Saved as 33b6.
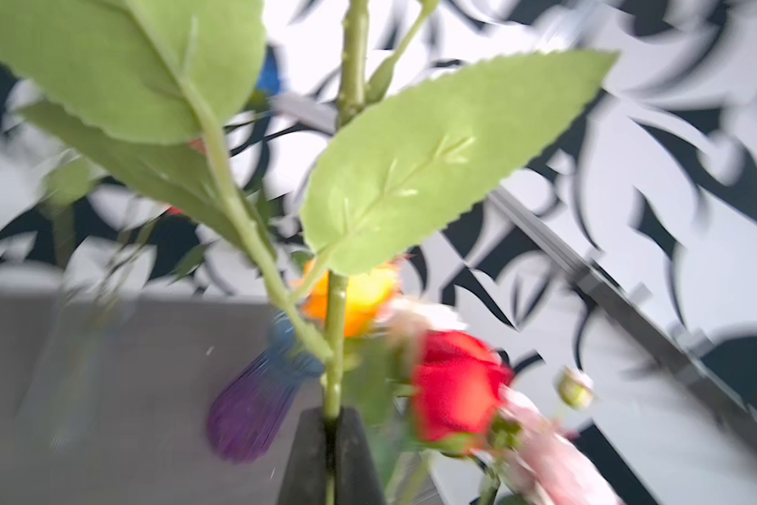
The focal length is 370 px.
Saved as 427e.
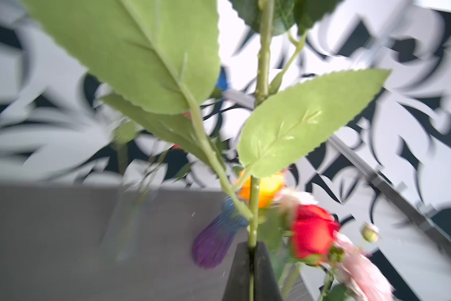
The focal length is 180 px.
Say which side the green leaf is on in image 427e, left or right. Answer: right
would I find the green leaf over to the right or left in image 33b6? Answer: right
